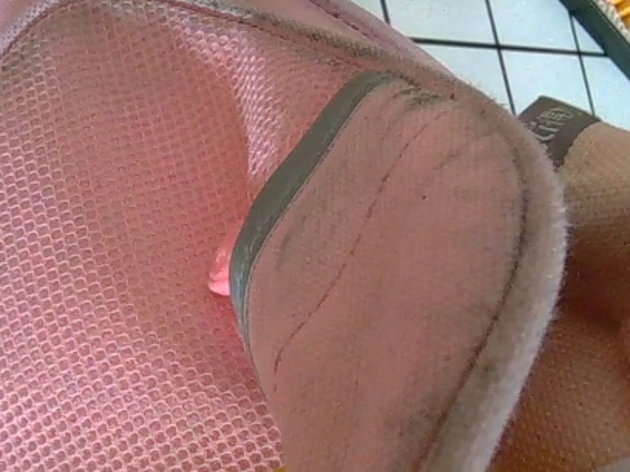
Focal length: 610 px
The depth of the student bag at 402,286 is 7.6 cm.
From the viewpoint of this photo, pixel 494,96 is 41.9 cm away.
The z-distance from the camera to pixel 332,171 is 10.3 cm.
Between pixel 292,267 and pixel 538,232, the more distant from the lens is pixel 292,267.
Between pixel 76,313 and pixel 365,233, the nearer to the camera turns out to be pixel 365,233.
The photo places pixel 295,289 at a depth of 9.8 cm.
